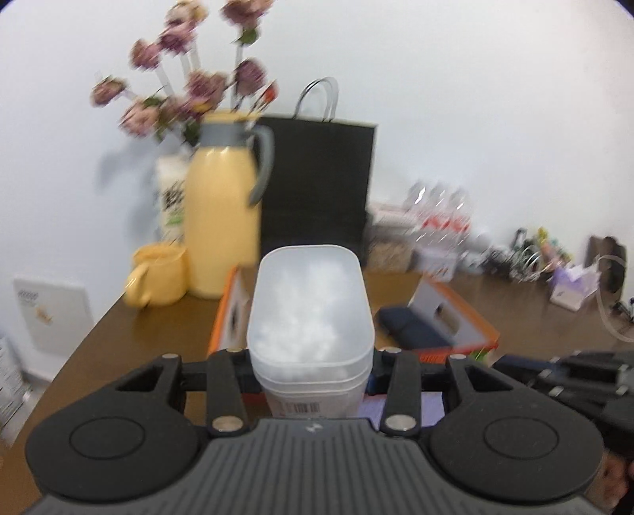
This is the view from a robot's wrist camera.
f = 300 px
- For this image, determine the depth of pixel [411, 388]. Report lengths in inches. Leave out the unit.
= 3.0
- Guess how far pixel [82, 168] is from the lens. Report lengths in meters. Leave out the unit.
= 0.617
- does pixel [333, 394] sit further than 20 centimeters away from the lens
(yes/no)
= no
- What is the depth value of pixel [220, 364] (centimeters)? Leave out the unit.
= 9.3
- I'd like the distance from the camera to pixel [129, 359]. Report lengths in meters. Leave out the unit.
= 0.319
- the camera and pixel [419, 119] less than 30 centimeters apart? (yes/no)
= no
